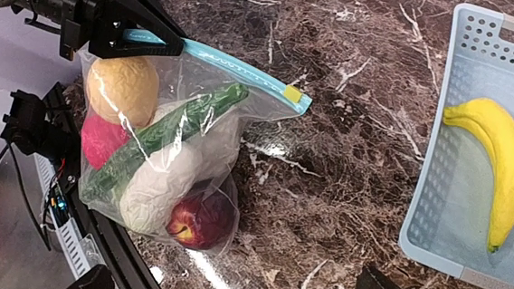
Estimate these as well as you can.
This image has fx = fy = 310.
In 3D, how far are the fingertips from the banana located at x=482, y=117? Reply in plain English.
The banana located at x=482, y=117 sits 303 millimetres from the gripper's fingertips.
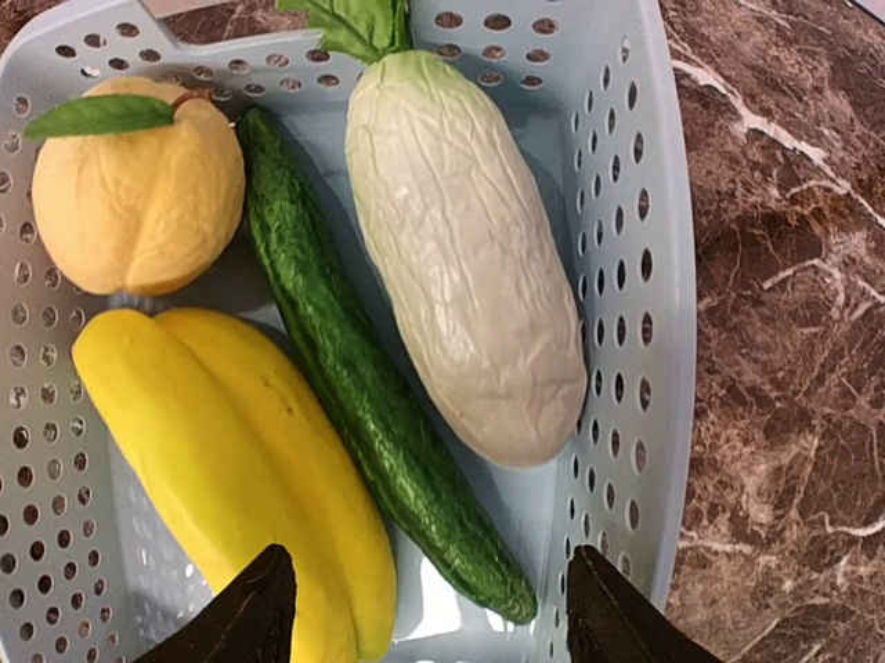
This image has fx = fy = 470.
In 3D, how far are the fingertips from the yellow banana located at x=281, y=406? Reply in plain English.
The yellow banana located at x=281, y=406 sits 70 millimetres from the gripper's fingertips.
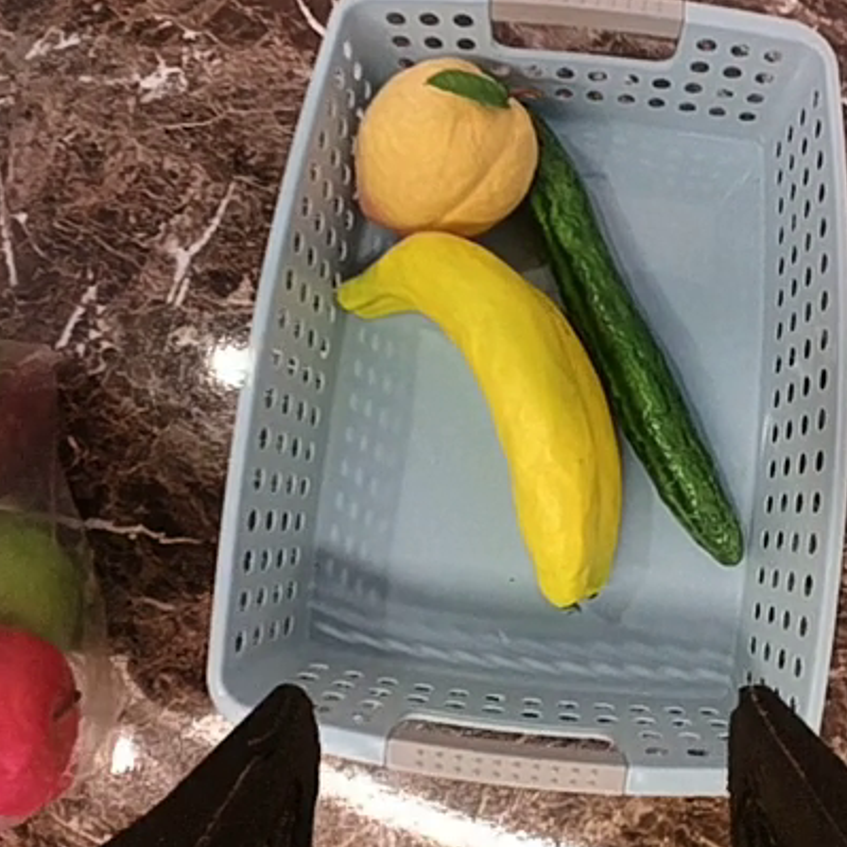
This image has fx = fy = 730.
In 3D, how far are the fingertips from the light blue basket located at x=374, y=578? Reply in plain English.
The light blue basket located at x=374, y=578 sits 221 millimetres from the gripper's fingertips.
